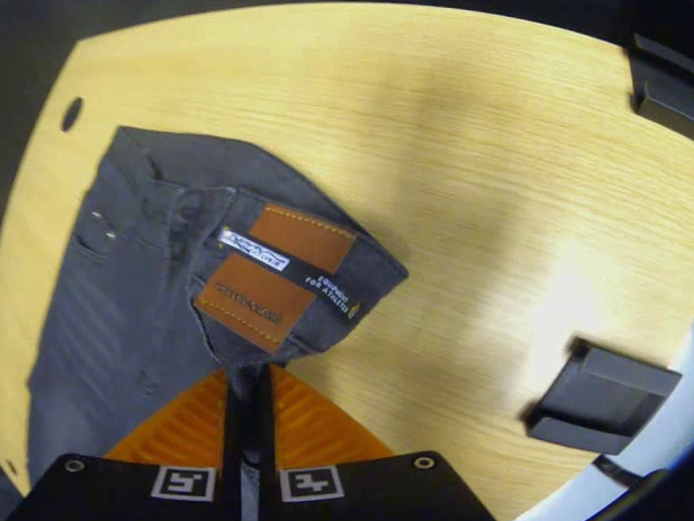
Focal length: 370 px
Comparing the dark grey jeans near (152, 278) and the pale wood-grain table near (478, 144), the smaller distance from the camera belongs to the pale wood-grain table.
Point (313, 250) is at a depth of 0.171 metres.
Point (408, 287) has a depth from the camera of 0.187 metres.
The vector from point (313, 250) to the dark grey jeans near (152, 278) has a length of 0.128 metres.
The estimated depth of point (80, 276) from the camera is 0.260 metres.
Point (233, 412) sits 0.105 metres from the camera.
